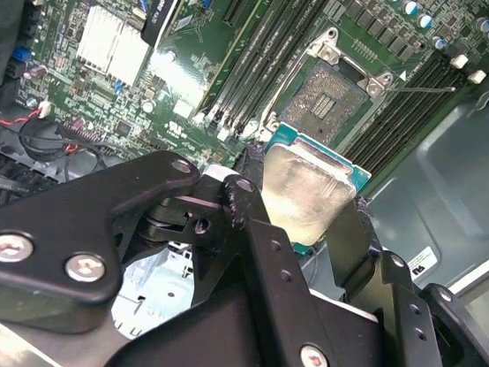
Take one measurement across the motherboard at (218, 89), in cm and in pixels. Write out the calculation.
Actual span: about 36.8 cm
Endpoints: (19, 89), (473, 89)
Apparent span = 473 - 19 = 454 px
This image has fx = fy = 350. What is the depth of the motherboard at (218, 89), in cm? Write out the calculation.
Distance = focal length * actual span / apparent span = 350 * 36.8 / 454 = 28.4 cm
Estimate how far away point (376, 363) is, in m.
0.08
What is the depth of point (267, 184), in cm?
14.4
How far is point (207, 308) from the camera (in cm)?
7.0
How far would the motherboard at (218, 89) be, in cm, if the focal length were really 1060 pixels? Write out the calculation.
Distance = focal length * actual span / apparent span = 1060 * 36.8 / 454 = 85.9 cm
